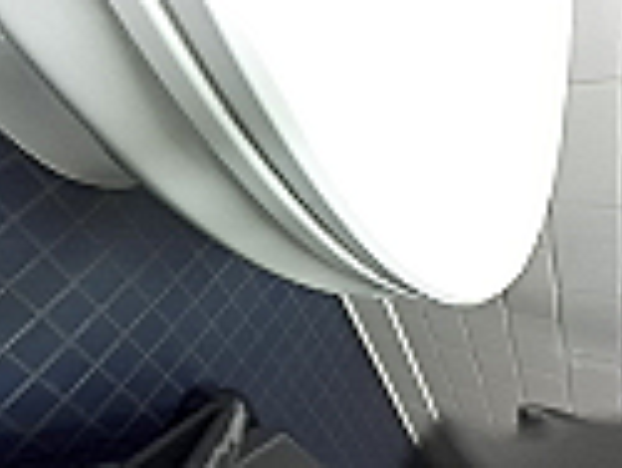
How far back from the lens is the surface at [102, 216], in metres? about 0.561 m
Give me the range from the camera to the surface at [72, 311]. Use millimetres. about 538 mm
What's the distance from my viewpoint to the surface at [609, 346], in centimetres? about 56.3 cm
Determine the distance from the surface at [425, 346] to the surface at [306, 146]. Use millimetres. about 697 mm
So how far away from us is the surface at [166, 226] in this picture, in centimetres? about 63.3 cm
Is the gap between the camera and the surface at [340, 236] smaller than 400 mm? yep
